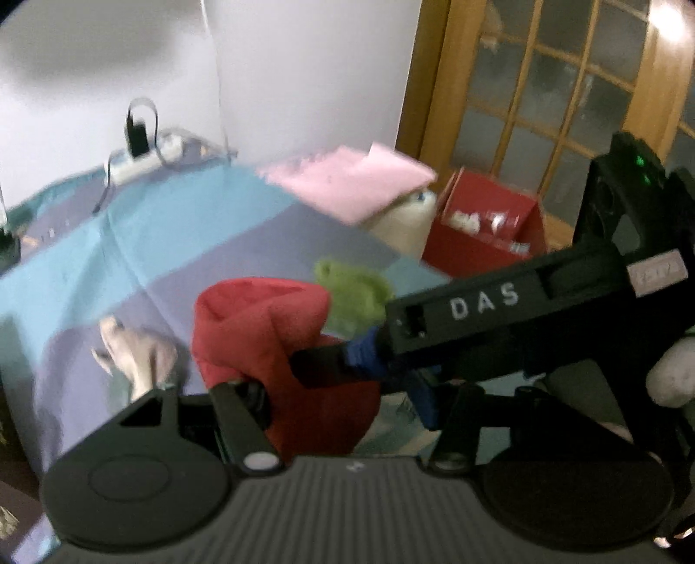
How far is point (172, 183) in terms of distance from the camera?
17.39 inches

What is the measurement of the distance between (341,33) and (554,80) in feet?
2.625

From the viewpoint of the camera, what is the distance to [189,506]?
0.040m

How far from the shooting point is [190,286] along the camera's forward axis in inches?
11.69

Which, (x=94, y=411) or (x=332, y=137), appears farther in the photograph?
(x=332, y=137)

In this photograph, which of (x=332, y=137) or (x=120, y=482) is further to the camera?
(x=332, y=137)

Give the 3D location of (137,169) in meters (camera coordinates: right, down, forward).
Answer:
(-0.393, -0.213, 0.456)

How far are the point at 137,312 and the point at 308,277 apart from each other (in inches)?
7.09

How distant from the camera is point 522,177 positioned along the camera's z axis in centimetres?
117.6

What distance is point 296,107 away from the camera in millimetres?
791

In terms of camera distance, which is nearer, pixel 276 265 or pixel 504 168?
pixel 276 265

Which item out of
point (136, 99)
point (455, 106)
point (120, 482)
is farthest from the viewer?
point (455, 106)

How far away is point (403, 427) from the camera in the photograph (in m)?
0.218

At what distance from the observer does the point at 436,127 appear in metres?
1.260

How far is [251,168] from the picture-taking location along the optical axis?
0.802 metres

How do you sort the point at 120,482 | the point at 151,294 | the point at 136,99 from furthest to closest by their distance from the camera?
1. the point at 136,99
2. the point at 151,294
3. the point at 120,482

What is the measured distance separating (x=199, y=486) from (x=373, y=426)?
18.8cm

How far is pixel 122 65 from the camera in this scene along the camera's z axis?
372 mm

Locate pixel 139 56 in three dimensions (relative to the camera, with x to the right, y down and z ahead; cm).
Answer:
(-41.2, -44.1, 38.8)

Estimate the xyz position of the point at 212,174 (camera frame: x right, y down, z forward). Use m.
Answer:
(-0.238, -0.188, 0.475)

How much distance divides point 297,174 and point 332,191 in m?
0.158

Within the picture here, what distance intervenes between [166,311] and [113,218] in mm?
220

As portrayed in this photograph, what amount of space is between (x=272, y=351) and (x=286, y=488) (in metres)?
0.081
